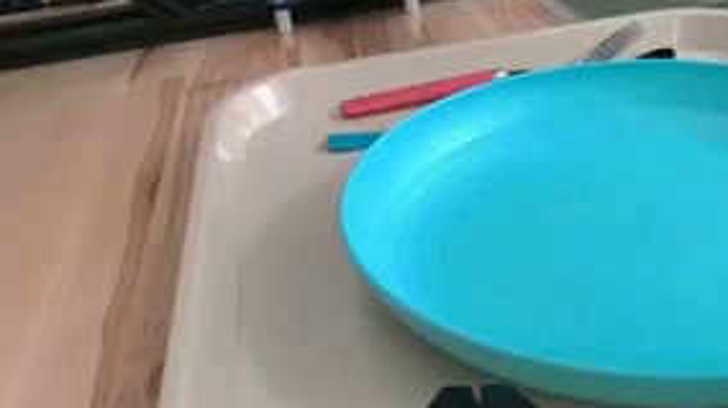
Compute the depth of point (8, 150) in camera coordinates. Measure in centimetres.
56.1 centimetres.
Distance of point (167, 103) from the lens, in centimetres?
59.5 centimetres.
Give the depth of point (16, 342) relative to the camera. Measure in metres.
0.363 metres.
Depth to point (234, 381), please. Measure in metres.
0.317 metres.
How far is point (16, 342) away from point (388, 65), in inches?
11.3 inches.
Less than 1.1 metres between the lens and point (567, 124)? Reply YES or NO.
YES.
